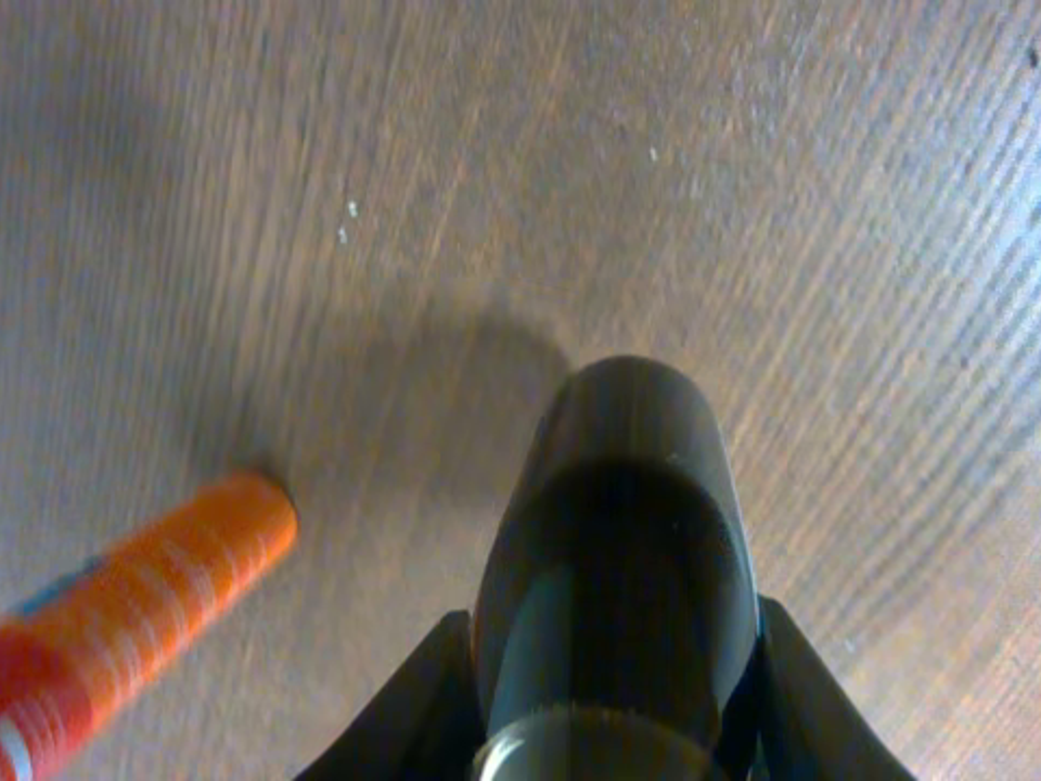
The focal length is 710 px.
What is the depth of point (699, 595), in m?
0.078
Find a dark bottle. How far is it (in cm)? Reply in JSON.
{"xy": [612, 541], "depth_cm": 8.0}
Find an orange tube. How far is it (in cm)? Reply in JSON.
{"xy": [92, 619], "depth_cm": 13.3}
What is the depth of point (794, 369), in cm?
16.4
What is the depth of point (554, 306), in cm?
16.8
